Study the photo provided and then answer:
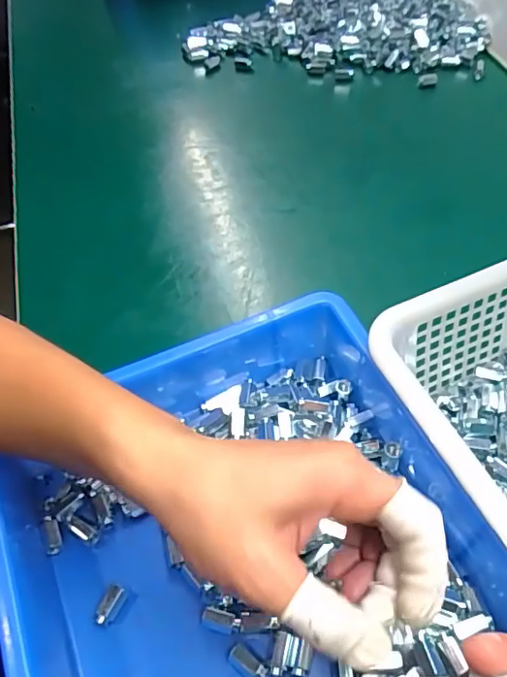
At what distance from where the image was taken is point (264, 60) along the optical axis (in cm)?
69.9

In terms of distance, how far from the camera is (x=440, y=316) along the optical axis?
13.21 inches

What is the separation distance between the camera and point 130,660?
294mm

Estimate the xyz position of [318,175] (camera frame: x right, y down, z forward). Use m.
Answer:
(0.067, -0.161, 0.551)

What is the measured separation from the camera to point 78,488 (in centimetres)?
34.9

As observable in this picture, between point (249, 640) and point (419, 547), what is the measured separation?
0.463ft

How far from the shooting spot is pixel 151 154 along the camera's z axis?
588 mm

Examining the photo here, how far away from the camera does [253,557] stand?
195mm

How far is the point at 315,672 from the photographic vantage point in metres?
0.279

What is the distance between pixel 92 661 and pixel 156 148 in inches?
19.13

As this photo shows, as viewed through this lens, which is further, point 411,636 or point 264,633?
point 264,633

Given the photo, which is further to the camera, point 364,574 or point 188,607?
point 188,607

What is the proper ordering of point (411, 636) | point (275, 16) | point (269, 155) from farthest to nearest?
point (275, 16) → point (269, 155) → point (411, 636)

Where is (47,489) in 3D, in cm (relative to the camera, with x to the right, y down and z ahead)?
(-13.0, 9.7, 35.0)

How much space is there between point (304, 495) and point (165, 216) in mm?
383

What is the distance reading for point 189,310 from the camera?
0.456 metres

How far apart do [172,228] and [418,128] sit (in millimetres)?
280

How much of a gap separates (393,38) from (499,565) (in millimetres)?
625

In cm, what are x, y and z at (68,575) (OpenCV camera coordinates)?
(-11.0, 14.3, 32.6)

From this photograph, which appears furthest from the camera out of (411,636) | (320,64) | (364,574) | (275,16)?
(275,16)

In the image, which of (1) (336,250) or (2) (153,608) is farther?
(1) (336,250)

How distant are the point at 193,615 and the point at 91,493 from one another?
0.101m

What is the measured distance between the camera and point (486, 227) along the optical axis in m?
0.490
